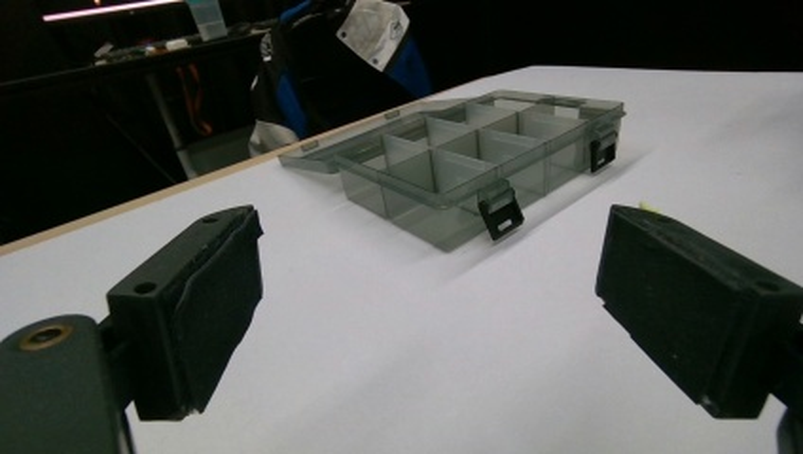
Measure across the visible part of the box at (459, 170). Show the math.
Physical size ≈ 21.2 cm
Edges: (347, 196), (618, 135)
Apparent size = √((618 - 347)² + (196 - 135)²) = 278 px
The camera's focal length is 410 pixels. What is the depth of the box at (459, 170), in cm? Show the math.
Distance from the camera = focal length · physical size / apparent size = 410 · 21.2 / 278 = 31.3 cm
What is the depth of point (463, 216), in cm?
24.8
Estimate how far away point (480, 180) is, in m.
0.245
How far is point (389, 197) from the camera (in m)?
0.282
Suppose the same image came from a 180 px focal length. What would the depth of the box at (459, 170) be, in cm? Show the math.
Distance from the camera = focal length · physical size / apparent size = 180 · 21.2 / 278 = 13.7 cm
